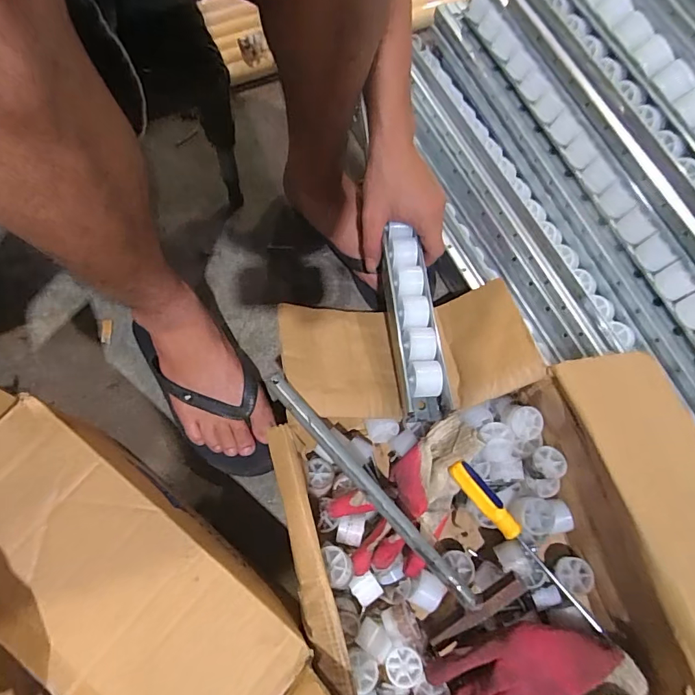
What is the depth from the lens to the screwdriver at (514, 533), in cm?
43.5
